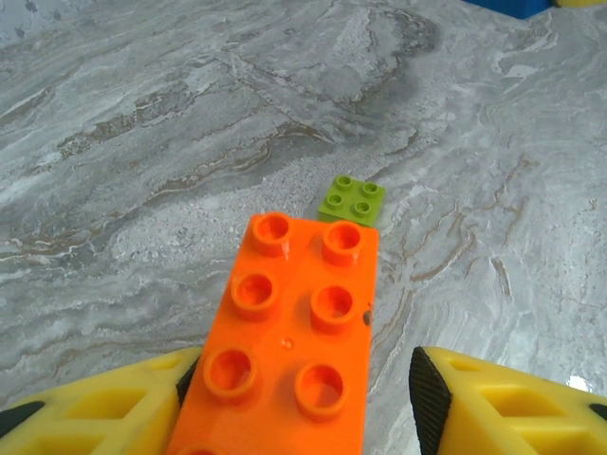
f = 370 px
1. Given 5 centimetres, is the wide orange brick at (294, 332) nearer the camera than that? (yes/no)
No.
2. Is the point at (142, 394) nearer the camera than the point at (384, 429), or is it the reverse? Tell me briefly.
Should be the point at (142, 394).
3. How far does the point at (401, 417) lie from the point of view of this shot? (Unit: centimeters) Tell me briefly.
15.8 centimetres or so.
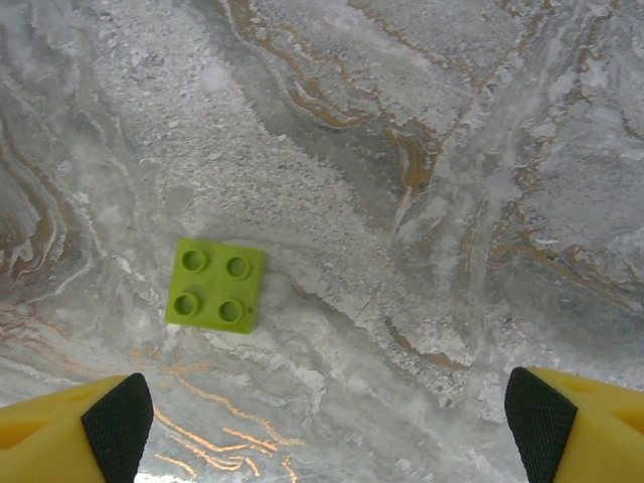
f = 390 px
4. Given 29 centimetres, is the green brick at (216, 283) nearer the camera than that? (yes/no)
Yes.
5. How far does the point at (71, 361) lie from the point of view of this shot? (Unit: centimeters) Tell me briefly.
15.8 centimetres or so.
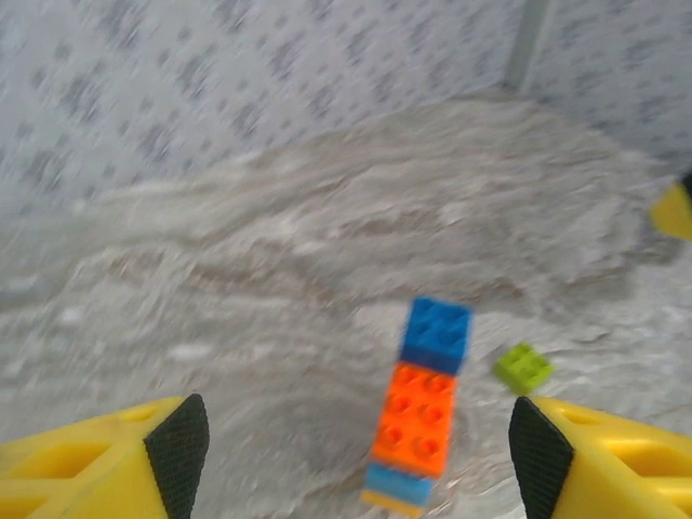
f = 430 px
6. Given 20 centimetres, is the table at (249, 260) nearer the camera than that? (yes/no)
No.
7. How far does the orange toy brick at (425, 416) lie from the point of view of this shot? (Unit: centimeters) Tell me briefly.
19.7 centimetres or so.
